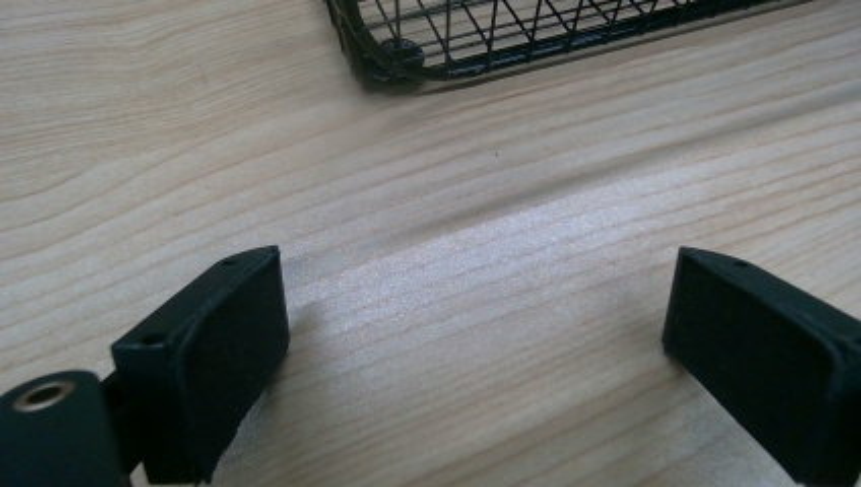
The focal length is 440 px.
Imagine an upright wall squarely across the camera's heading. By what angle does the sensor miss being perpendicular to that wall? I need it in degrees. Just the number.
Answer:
27
